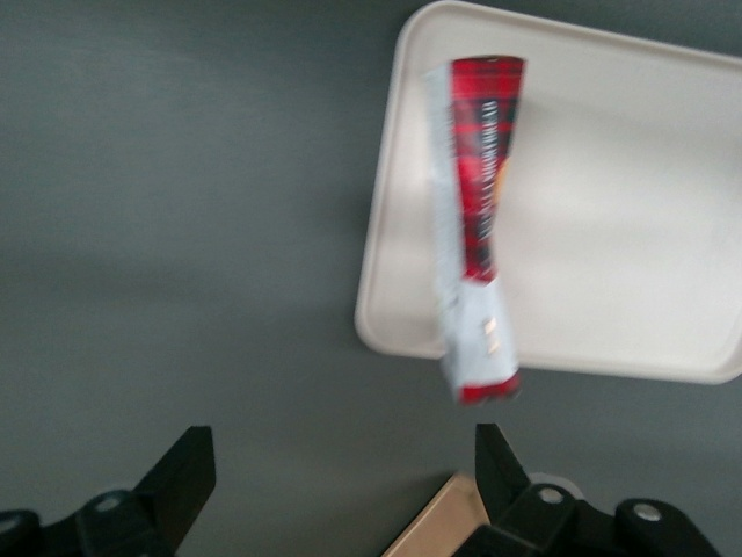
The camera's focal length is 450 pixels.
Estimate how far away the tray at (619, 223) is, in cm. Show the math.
Real size ≈ 27.4 cm
Opposite edges: (546, 367), (577, 27)
Size in the image = √((577 - 546)² + (367 - 27)²) = 341 px
Depth = focal length · real size / size in the image = 450 · 27.4 / 341 = 36.2 cm
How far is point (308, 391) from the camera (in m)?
0.401
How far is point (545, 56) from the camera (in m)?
0.322
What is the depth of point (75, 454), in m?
0.403
